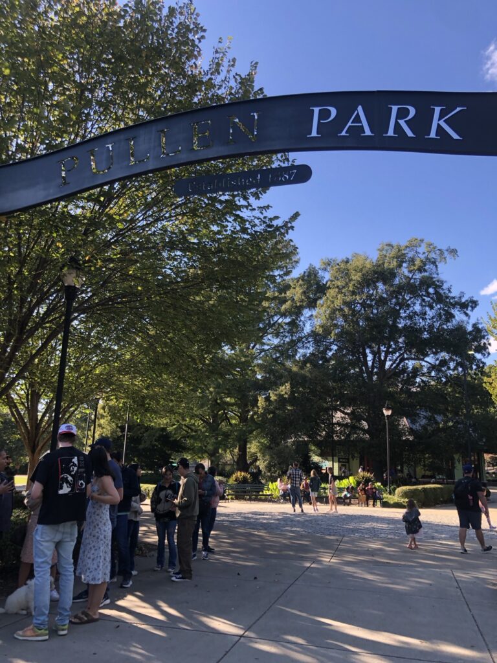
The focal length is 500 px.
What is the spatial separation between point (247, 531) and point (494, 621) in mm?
7574

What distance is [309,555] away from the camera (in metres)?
8.93

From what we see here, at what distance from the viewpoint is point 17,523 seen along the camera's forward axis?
23.6 feet

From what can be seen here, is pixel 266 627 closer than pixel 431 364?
Yes

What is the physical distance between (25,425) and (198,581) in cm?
1198

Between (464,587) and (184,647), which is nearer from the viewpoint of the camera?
(184,647)

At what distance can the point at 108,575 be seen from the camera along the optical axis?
505cm

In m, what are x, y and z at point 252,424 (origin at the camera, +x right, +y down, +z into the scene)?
(0.28, 6.25, 33.62)

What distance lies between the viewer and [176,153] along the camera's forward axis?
4781 mm

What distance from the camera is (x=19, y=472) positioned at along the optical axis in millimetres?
65312

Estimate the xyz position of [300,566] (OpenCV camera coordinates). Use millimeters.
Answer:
(820, 3703, 7867)

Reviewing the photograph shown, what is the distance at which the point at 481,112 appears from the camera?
427 cm

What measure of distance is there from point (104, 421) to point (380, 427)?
19745 mm

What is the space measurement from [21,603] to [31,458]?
12345mm

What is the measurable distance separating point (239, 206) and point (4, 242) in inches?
159

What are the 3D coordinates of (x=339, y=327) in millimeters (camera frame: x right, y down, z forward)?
(6727, -311, 36969)

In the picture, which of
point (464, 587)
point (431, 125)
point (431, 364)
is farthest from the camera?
point (431, 364)

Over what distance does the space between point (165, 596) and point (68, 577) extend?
1.72m

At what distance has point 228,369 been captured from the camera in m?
11.7

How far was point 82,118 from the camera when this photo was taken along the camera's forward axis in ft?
27.5

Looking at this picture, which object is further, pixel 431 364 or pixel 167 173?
pixel 431 364

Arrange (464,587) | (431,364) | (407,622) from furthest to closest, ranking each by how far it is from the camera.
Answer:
(431,364) → (464,587) → (407,622)

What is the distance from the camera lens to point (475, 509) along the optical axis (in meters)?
8.91
